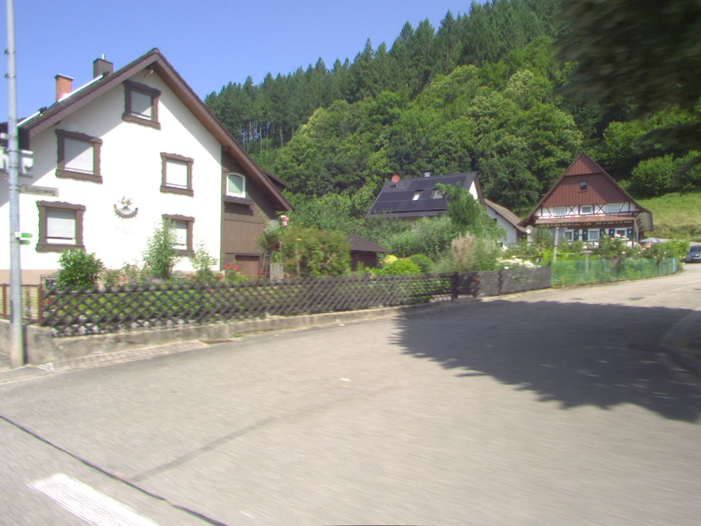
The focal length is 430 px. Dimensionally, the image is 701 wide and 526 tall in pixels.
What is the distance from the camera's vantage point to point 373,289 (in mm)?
11282

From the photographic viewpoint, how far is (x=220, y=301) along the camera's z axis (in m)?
8.80

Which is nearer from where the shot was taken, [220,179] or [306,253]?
[306,253]

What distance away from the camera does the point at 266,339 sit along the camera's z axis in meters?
8.59

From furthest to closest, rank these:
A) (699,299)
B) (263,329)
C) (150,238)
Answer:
(150,238) > (699,299) > (263,329)

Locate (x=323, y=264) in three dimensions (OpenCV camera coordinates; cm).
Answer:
(-83, 5, 1344)

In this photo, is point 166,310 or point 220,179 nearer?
point 166,310

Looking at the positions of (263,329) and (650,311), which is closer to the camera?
(263,329)

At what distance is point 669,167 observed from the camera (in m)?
66.7

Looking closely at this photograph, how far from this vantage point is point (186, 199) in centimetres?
1910

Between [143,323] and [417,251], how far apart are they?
1600cm

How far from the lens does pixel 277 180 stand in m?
22.3

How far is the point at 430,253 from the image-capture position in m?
20.2

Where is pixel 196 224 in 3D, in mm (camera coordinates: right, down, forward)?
(-6796, -1644, 19452)

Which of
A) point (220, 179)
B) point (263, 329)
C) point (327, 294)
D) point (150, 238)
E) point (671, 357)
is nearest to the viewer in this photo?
point (671, 357)

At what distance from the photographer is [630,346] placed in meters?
6.67

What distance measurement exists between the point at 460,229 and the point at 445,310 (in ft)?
29.9

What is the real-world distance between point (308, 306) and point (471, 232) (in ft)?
38.5

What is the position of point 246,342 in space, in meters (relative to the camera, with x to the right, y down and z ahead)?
(-1.98, 1.45, 8.31)

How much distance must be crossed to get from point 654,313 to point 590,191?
36017 mm

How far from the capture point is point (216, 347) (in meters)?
7.87

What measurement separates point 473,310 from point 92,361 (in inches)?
355

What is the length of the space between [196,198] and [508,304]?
13842mm
